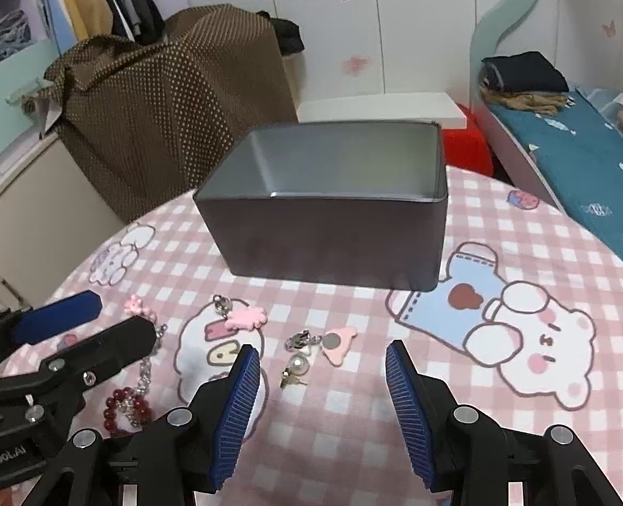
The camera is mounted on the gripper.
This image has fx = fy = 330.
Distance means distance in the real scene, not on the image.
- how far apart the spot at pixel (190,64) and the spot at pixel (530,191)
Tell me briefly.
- approx 37.3 inches
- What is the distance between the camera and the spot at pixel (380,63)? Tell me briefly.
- Looks like 48.2 inches.
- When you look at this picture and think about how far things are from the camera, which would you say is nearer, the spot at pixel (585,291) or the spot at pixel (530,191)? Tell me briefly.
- The spot at pixel (585,291).
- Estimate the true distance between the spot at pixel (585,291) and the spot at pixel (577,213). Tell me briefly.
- Looks like 24.8 inches.
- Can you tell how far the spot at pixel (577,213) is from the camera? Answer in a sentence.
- The spot at pixel (577,213) sits about 23.4 inches away.
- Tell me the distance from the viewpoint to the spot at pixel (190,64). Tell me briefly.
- Close to 22.8 inches.
